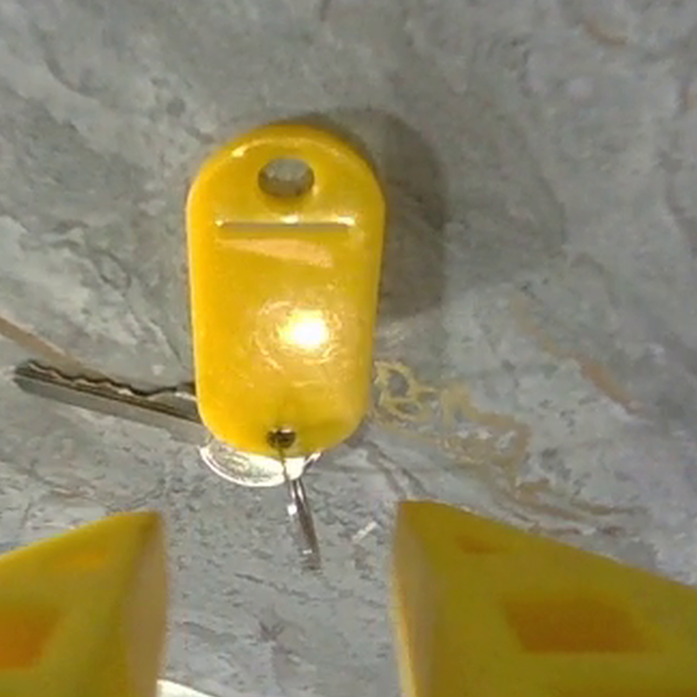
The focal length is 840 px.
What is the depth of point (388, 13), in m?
0.08
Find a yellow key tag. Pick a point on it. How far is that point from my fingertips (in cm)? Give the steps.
Where the fingertips would meet: pixel (281, 547), depth ~ 9.3 cm
Yellow key tag: pixel (285, 205), depth ~ 9.2 cm
Forward = object depth - fingertip depth = 9.2 - 9.3 = -0.1 cm
Right of the fingertips ~ 0.0 cm
Down from the fingertips ~ -3.8 cm
Distance = sqrt(forward**2 + right**2 + down**2) = sqrt((-0.1)**2 + 0.0**2 + (-3.8)**2) = 3.8 cm
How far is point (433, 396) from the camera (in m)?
0.11
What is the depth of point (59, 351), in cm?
11.0
